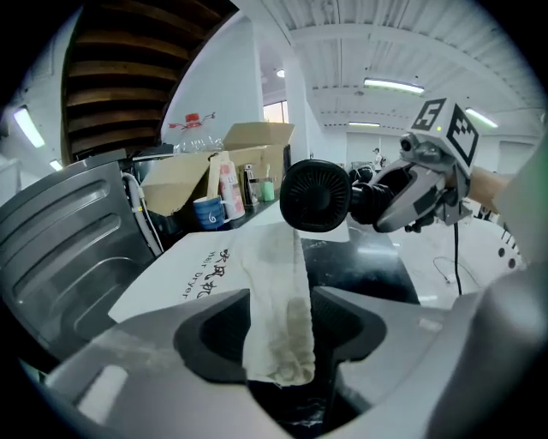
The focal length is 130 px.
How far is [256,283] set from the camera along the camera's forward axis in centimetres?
16.0

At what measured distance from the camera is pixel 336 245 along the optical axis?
9.06 inches

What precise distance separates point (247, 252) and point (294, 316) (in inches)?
5.15

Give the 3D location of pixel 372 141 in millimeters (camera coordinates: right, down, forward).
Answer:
(3694, -3153, 3819)

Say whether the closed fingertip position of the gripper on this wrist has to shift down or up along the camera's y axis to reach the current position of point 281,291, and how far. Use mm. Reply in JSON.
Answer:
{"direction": "down", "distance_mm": 29}

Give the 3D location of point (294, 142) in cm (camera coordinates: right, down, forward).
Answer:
(24.2, -108.6, 158.4)

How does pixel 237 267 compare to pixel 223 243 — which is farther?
pixel 223 243

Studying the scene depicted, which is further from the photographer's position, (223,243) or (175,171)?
(175,171)

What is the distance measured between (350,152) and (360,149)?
15.54 inches

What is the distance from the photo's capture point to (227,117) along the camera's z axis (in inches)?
37.72

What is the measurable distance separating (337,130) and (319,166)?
5.885m

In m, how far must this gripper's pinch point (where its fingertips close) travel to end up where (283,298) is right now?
0.041

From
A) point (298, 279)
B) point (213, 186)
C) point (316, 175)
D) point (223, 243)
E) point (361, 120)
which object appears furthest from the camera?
point (361, 120)

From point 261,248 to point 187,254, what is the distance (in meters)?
0.159

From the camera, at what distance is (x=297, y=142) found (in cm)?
157.3

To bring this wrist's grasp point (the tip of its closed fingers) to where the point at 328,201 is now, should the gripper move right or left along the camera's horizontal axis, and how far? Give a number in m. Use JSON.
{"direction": "right", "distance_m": 0.039}

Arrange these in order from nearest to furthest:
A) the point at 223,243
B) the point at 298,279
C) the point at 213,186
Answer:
the point at 298,279, the point at 223,243, the point at 213,186

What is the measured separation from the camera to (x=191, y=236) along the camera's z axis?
0.292 meters

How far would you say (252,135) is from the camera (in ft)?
2.809

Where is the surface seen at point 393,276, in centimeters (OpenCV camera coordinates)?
(16.7, 7.8, 14.0)

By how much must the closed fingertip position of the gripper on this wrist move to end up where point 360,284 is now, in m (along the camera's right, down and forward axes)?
(0.102, 0.028, 0.035)

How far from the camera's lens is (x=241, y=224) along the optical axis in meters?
0.387

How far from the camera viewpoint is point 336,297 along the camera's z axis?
0.209 feet

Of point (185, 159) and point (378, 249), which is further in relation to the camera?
point (185, 159)

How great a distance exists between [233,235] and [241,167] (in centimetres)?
32.2

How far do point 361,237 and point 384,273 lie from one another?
0.335 feet

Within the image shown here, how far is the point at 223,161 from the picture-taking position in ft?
1.116
